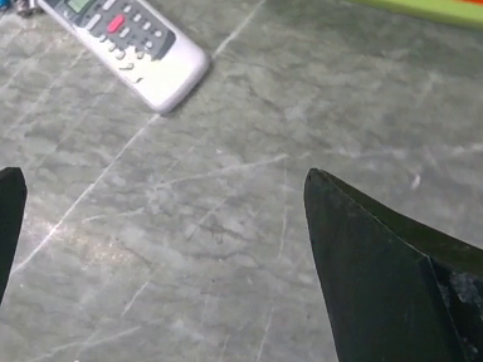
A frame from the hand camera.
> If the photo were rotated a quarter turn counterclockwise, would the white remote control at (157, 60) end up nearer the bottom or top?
Bottom
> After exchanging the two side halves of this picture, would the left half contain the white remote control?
No
